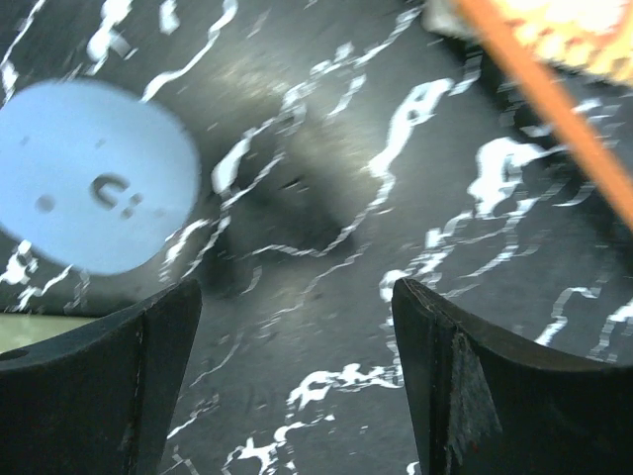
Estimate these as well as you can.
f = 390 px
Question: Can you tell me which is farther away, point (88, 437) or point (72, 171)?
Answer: point (72, 171)

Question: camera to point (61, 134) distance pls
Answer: 16.2 cm

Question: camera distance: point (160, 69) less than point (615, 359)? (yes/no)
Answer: yes

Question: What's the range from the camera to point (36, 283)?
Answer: 17.8 cm

